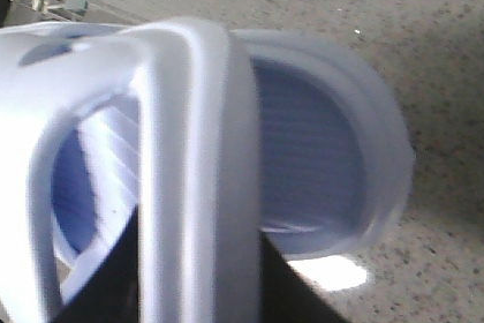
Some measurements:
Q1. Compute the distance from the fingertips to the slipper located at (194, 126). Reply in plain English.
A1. 4.2cm, roughly.

